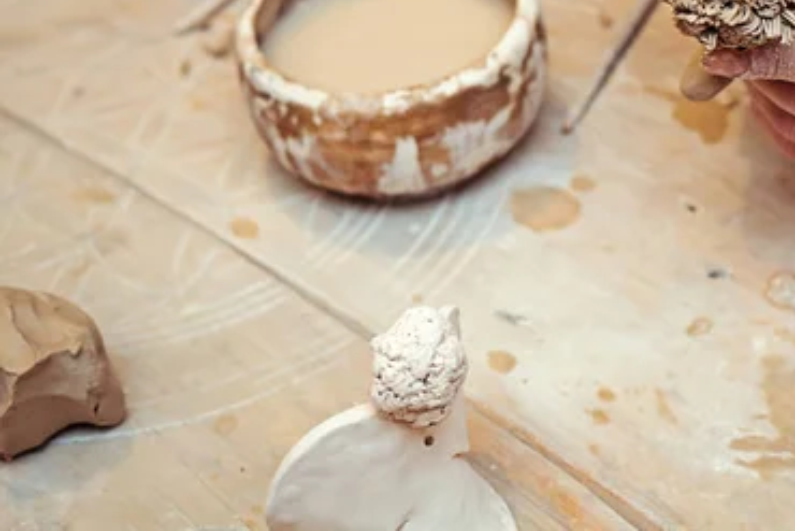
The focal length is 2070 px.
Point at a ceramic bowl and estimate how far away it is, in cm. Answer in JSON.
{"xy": [409, 115], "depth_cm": 80.6}
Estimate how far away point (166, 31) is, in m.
0.949
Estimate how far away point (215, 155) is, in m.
0.883
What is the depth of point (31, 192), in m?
0.867
